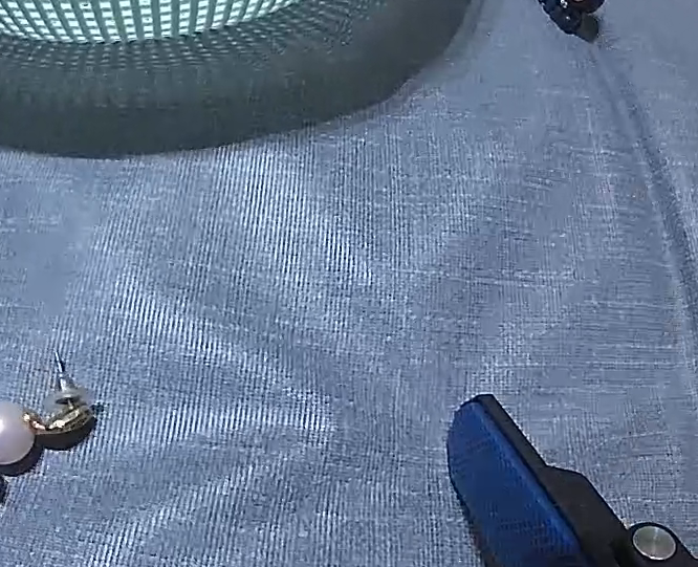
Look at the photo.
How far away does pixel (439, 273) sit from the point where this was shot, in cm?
12.5
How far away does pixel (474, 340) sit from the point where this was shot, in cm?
11.8
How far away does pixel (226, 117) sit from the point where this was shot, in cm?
13.9
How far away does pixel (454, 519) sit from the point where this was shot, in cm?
10.0
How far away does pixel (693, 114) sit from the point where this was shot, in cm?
16.0
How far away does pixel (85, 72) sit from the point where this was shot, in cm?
14.3
